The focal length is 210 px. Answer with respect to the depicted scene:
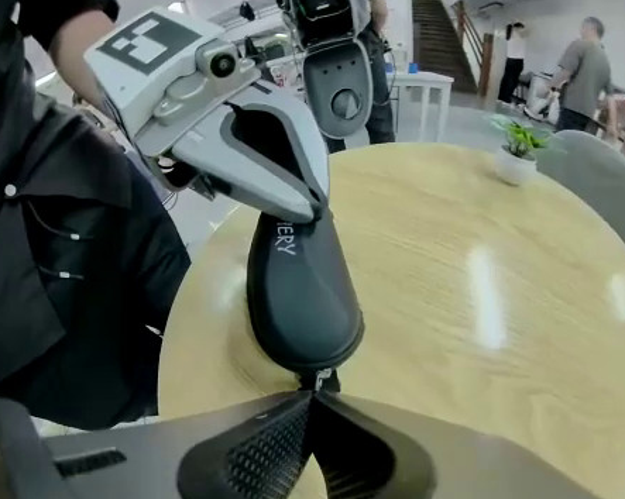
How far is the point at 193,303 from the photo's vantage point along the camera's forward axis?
0.201 m

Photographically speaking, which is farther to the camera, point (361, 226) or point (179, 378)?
point (361, 226)

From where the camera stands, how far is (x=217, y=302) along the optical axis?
195mm

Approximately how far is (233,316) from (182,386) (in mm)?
76

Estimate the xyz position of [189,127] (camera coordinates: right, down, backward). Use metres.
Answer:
(-0.070, -0.073, -0.109)

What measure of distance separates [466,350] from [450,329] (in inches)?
0.75

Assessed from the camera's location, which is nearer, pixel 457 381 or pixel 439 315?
pixel 457 381

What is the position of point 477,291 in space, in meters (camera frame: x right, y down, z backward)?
(0.137, 0.030, -0.147)

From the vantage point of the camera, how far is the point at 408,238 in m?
0.203

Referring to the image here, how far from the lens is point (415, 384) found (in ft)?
0.364

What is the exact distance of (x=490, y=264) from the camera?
6.39 inches

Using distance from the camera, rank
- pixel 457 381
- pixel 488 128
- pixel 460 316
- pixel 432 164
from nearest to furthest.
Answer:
1. pixel 457 381
2. pixel 460 316
3. pixel 432 164
4. pixel 488 128

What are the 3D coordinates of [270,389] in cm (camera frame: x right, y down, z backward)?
(-3.0, 9.8, -12.7)

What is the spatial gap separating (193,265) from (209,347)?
0.398 feet

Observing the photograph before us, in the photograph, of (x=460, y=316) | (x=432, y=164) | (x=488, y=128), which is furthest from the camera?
(x=488, y=128)

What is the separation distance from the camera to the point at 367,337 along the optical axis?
0.141 m

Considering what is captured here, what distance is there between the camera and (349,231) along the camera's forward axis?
0.745 feet

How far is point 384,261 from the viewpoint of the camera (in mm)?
189

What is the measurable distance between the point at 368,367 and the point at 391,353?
19mm

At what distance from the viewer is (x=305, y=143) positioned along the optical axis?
4.89 inches

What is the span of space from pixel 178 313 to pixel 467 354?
0.263 meters

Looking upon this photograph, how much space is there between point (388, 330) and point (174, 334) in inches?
7.83
